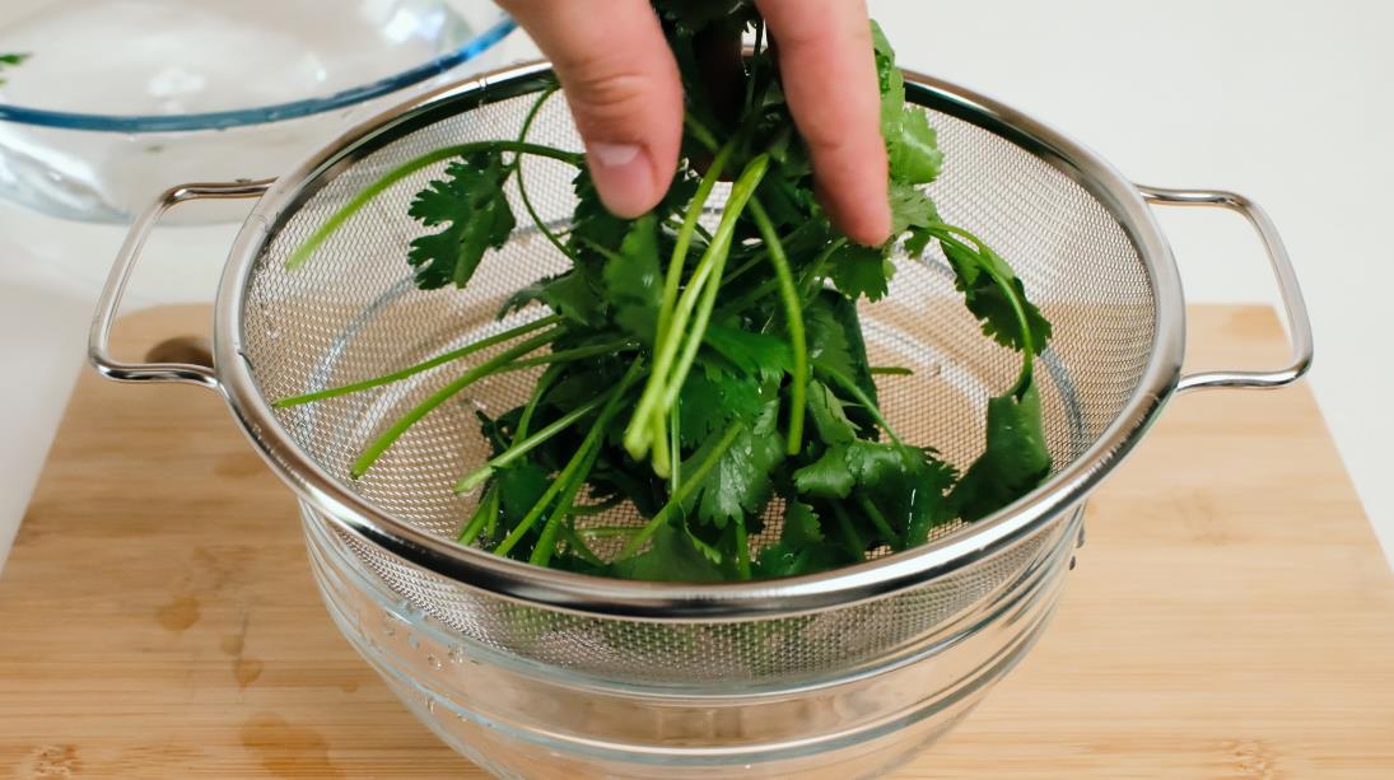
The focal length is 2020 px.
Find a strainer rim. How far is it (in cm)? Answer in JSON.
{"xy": [722, 592], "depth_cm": 38.5}
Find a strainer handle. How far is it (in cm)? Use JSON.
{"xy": [125, 275], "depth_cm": 46.4}
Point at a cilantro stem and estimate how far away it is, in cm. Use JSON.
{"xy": [707, 292], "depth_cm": 41.2}
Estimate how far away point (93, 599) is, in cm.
52.0
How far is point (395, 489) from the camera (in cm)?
51.8
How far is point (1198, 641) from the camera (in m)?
0.510
